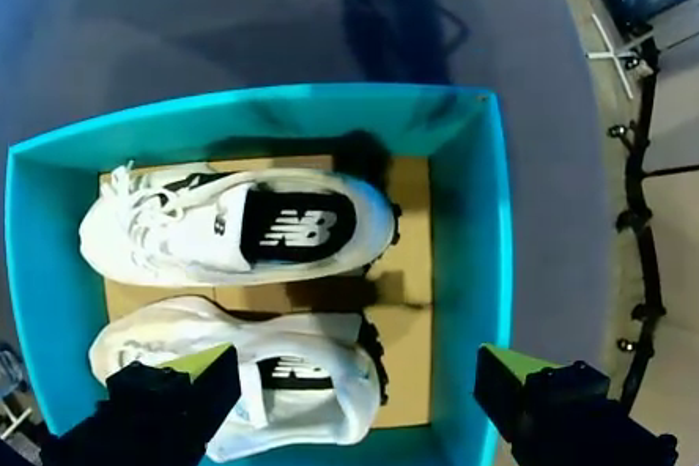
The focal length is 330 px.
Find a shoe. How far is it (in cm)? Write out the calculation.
Position in the image: (192, 224)
Endpoints: (237, 173), (237, 284)
Span in the image = 284 - 173 = 111 px
Physical span: about 7.0 cm
Distance = focal length * physical span / span in the image = 330 * 7.0 / 111 = 20.8 cm
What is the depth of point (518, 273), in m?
0.32
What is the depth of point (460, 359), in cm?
23.1
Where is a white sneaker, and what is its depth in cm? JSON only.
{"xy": [310, 384], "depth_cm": 26.2}
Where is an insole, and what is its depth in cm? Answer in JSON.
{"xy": [290, 227], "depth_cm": 25.9}
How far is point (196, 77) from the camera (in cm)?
30.0
